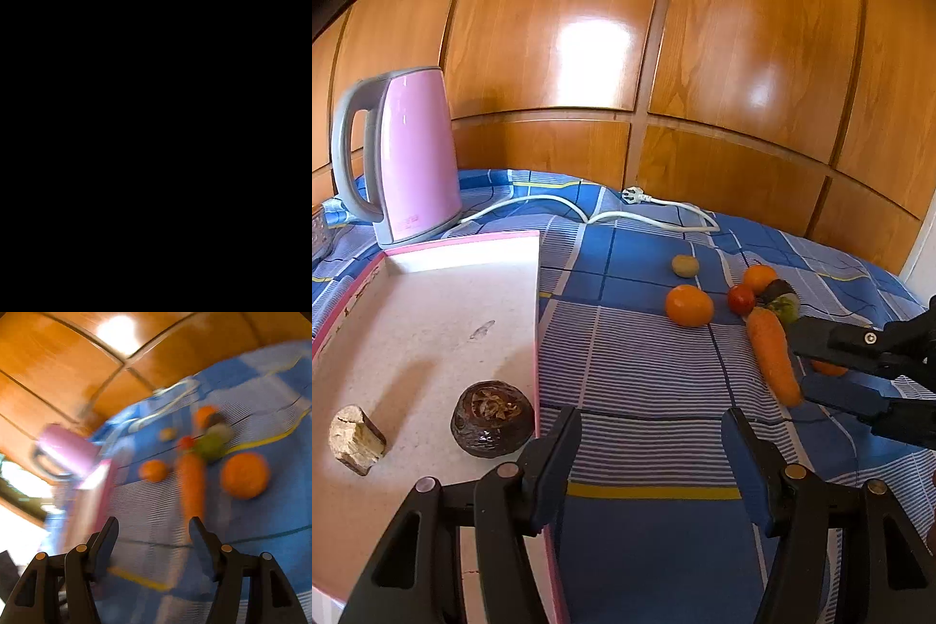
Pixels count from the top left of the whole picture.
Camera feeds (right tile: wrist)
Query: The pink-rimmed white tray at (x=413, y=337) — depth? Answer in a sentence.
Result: It's roughly 0.184 m from the lens.
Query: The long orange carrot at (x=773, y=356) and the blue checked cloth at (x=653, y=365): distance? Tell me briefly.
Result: Just about 0.087 m.
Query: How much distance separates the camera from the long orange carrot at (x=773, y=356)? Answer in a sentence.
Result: That's 0.191 m.
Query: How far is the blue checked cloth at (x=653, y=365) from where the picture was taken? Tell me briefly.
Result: 0.197 m from the camera.
